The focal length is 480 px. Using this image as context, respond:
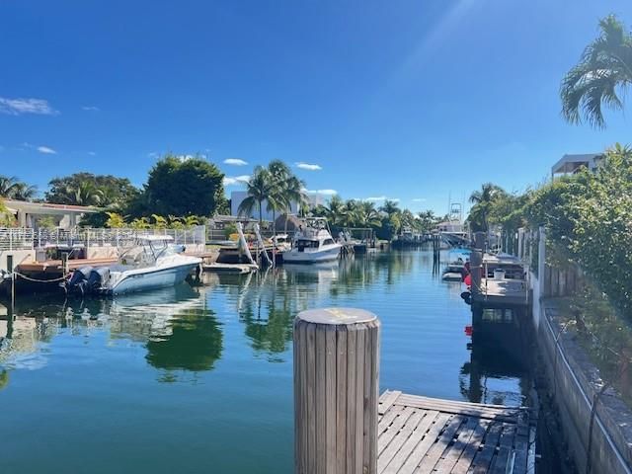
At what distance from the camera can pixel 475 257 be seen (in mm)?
15477

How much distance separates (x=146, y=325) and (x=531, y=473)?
1369cm

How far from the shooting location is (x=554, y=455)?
7.12m

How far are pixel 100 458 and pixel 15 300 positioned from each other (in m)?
17.5

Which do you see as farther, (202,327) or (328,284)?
(328,284)

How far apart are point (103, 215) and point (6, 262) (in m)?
24.9

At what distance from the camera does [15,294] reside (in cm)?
2227

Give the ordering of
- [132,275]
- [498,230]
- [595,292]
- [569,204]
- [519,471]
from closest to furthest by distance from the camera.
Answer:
[519,471], [595,292], [569,204], [132,275], [498,230]

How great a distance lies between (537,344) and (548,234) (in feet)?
9.23

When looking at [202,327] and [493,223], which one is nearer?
[202,327]

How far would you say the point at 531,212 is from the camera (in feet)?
59.3

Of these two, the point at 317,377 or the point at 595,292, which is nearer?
the point at 317,377

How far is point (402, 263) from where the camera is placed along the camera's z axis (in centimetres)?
4806

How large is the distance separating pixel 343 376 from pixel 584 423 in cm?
470

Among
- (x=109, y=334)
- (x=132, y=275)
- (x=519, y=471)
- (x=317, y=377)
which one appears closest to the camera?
(x=317, y=377)

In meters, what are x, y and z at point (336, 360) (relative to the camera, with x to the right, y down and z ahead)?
(0.12, 0.73, 2.83)

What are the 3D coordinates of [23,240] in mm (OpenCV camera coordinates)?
(-14473, 171, 23906)

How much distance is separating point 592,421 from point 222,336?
37.9 feet

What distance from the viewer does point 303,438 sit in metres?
3.01

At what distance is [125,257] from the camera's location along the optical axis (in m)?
25.8

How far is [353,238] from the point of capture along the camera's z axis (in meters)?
78.3

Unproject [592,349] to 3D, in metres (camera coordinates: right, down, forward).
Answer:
(4.14, 1.67, 7.23)

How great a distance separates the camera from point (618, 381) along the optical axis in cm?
584
